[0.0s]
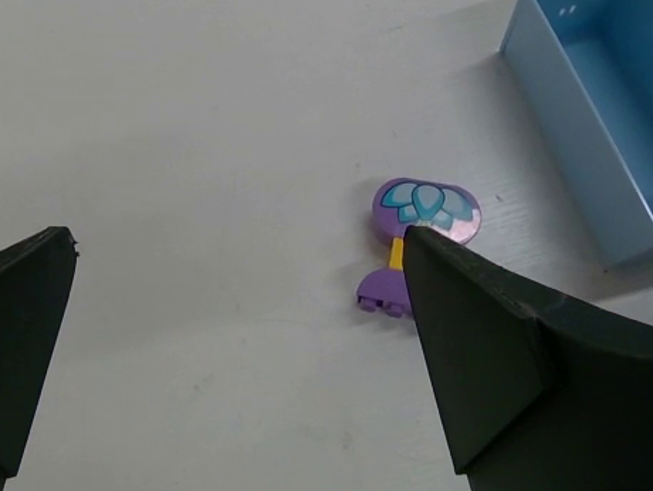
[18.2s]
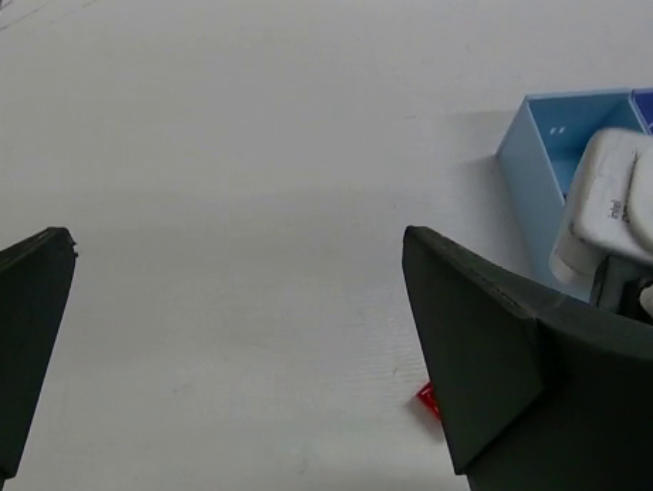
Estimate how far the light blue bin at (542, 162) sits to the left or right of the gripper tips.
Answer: 199 mm to the right
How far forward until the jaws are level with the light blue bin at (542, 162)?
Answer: about 158 mm
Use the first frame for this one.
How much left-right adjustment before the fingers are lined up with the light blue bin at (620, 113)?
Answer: 246 mm to the right
